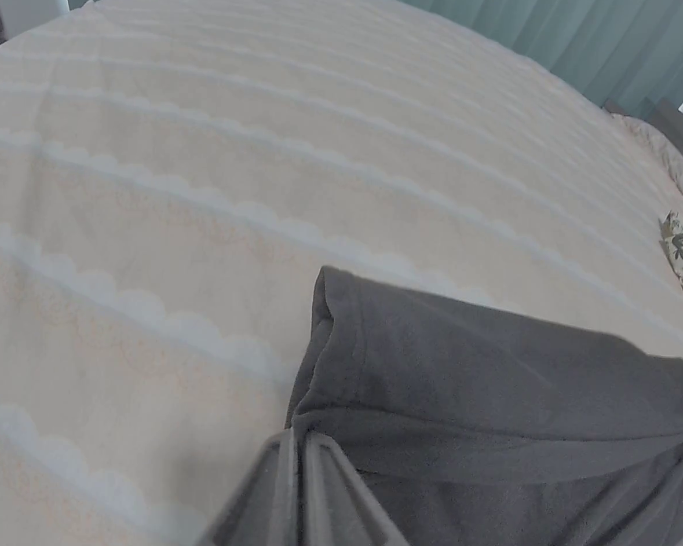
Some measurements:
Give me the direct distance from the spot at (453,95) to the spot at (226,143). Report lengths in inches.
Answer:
Looks like 12.6 in.
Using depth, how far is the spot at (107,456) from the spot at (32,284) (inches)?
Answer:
Roughly 3.9 in.
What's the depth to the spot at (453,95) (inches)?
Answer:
Close to 14.3 in.
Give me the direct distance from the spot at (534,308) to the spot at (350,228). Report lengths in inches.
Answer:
Roughly 5.6 in in a straight line.
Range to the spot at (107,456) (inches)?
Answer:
3.4 in, roughly.
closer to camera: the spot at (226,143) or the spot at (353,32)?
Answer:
Going with the spot at (226,143).
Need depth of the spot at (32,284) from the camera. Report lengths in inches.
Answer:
4.2 in from the camera.
